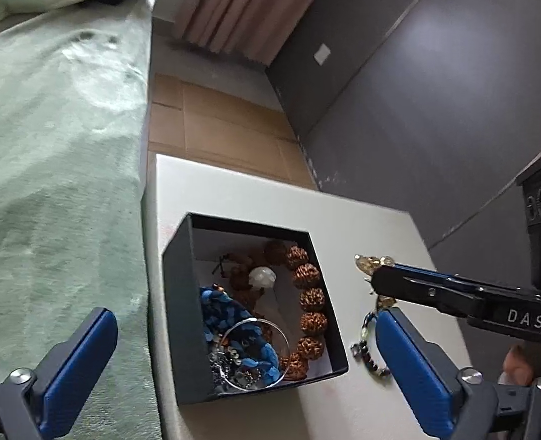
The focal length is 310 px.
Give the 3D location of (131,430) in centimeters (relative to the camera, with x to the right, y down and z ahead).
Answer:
(-8.2, 13.1, 14.5)

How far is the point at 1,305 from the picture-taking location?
137 mm

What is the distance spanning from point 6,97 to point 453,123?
1.012 metres

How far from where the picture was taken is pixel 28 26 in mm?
286

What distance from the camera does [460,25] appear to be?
72.8 centimetres

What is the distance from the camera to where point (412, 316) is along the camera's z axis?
0.363 metres

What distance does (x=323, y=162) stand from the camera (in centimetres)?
124.9

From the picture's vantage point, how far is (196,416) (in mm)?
170

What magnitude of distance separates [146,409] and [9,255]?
140mm

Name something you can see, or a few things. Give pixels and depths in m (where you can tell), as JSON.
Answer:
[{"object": "silver bangle", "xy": [252, 353]}, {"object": "green-and-dark bead bracelet", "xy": [362, 347]}, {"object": "grey wall", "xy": [443, 81], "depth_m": 0.805}, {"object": "black jewelry box", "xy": [187, 352], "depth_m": 0.163}]

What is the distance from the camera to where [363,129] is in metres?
1.084

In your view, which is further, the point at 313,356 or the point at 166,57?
the point at 166,57

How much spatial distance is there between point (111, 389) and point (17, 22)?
0.513 metres

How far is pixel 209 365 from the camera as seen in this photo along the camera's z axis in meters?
0.141

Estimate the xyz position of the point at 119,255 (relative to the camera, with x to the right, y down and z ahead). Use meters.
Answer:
(-0.114, 0.028, 0.214)

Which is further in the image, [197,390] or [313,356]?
[313,356]

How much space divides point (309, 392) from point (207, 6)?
1583 millimetres

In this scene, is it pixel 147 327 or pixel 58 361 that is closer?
pixel 58 361
